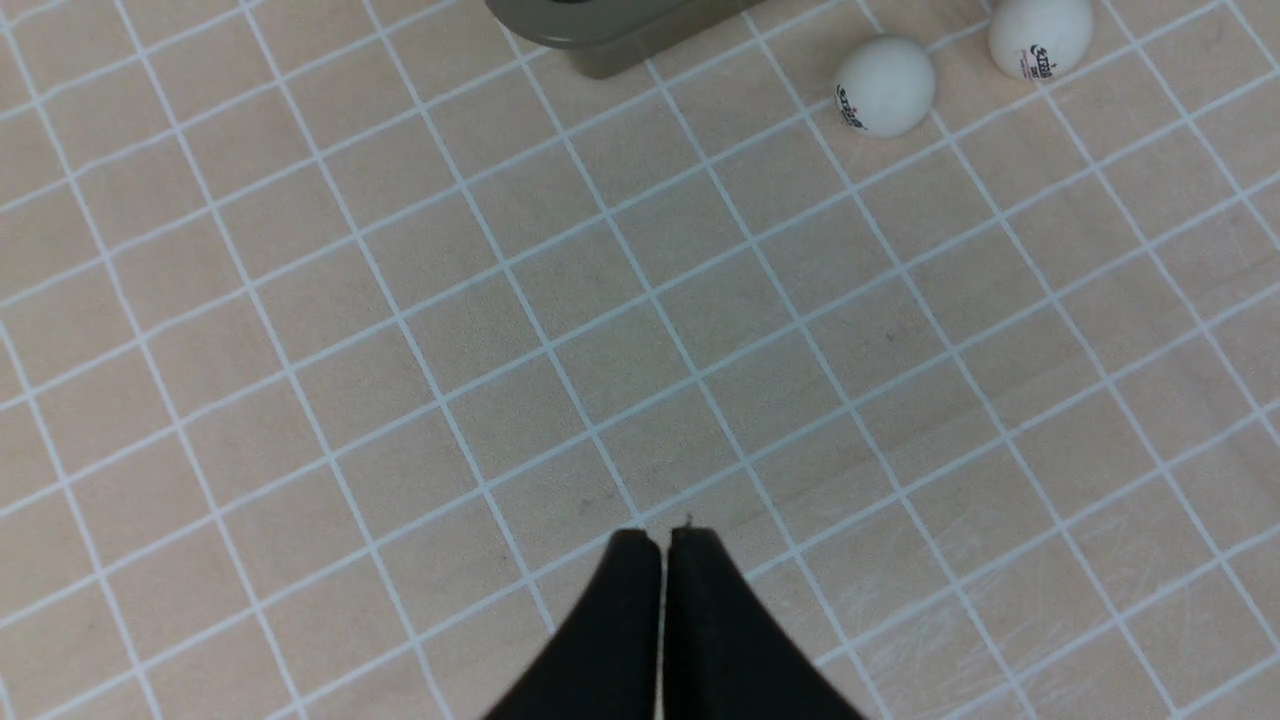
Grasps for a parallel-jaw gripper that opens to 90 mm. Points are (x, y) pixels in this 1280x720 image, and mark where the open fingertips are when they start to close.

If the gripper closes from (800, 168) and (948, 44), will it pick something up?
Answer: Yes

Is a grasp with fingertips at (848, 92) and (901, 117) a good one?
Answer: No

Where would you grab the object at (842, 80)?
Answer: [[809, 74], [941, 136]]

